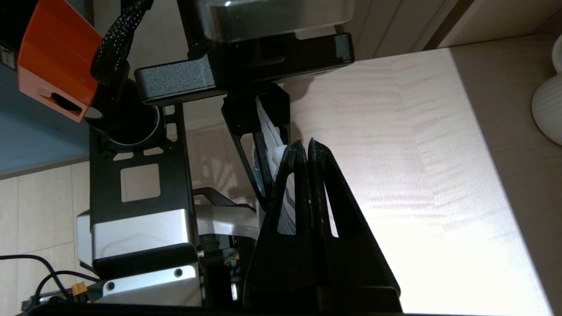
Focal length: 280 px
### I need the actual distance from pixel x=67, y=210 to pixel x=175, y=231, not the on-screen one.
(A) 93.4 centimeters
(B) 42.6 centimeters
(A) 93.4 centimeters

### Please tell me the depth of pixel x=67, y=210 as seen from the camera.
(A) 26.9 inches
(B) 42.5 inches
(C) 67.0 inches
(B) 42.5 inches

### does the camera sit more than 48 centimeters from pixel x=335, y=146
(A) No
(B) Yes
(A) No

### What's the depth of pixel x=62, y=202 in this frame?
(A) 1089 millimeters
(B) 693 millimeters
(A) 1089 millimeters

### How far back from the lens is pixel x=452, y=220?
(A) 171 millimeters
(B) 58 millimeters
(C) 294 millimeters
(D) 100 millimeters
(C) 294 millimeters

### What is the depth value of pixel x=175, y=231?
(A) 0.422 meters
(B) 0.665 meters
(A) 0.422 meters

